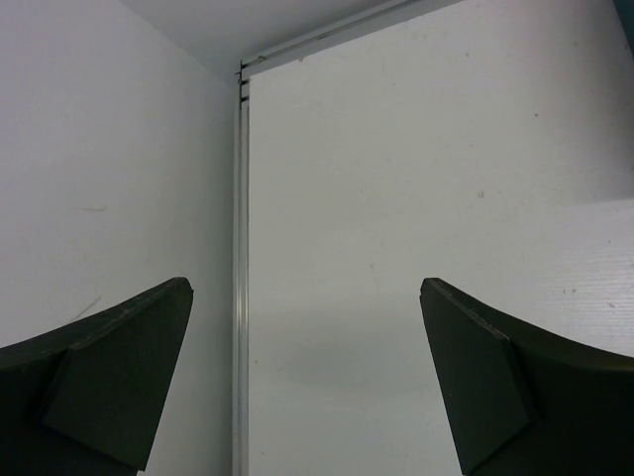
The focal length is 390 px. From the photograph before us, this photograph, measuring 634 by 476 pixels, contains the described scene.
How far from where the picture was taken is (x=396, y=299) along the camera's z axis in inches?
16.98

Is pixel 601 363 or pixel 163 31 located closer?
pixel 601 363

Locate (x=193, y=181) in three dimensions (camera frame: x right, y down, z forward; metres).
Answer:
(-0.196, -0.095, 0.600)

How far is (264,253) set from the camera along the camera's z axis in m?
0.52

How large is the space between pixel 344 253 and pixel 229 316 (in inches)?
10.45

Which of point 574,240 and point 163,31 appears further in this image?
point 163,31

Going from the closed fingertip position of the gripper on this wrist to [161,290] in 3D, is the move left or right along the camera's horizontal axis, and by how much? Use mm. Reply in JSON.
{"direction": "left", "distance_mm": 46}

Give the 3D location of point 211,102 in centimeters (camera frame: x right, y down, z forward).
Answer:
(-18.4, -23.9, 65.6)

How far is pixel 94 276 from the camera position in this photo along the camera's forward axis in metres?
0.45

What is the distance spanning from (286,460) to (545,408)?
461 mm

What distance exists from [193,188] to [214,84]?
8.02 inches

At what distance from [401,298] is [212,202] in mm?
358

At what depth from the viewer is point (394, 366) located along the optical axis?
420 millimetres

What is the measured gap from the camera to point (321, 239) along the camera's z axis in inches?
19.16

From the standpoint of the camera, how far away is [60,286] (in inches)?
16.20

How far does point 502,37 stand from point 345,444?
0.48 metres

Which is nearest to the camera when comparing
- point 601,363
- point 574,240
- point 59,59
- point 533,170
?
point 601,363

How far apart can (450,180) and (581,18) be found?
0.673 feet

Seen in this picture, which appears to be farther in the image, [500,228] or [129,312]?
[500,228]

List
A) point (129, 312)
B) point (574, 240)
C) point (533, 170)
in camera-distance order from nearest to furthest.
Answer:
point (129, 312) < point (574, 240) < point (533, 170)

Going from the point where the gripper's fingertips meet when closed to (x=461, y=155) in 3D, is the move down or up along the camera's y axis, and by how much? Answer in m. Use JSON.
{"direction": "up", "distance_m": 0.113}

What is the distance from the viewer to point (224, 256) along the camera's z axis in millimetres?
643

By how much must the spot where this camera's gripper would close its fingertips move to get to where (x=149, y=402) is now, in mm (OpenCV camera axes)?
(-45, 31, -36)

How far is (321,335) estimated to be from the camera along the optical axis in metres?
0.47

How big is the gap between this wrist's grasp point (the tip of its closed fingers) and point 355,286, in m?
0.31

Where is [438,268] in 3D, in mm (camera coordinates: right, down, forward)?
(128, 27, 417)

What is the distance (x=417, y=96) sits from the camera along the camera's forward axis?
457mm
